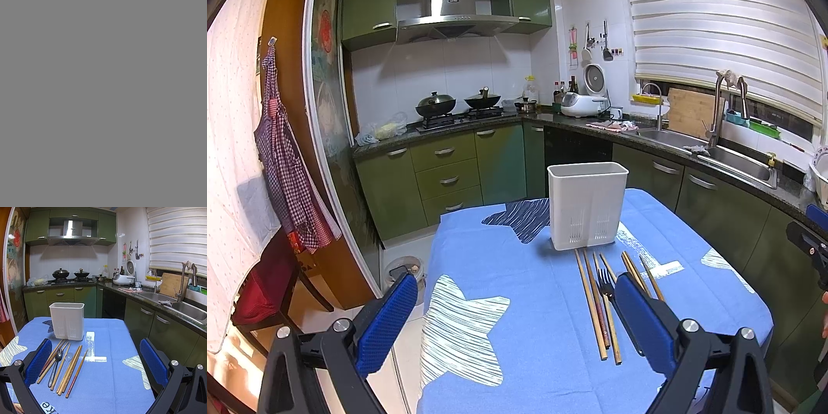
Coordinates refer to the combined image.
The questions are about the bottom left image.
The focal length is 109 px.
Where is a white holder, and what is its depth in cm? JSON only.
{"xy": [67, 320], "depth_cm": 44.1}
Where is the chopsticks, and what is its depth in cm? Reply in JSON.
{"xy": [71, 370], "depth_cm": 31.1}
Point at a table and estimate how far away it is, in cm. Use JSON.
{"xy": [113, 370], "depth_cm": 32.0}
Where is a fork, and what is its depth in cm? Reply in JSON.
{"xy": [56, 363], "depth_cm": 33.2}
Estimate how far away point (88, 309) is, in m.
2.021
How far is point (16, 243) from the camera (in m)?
1.048
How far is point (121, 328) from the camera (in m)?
0.577
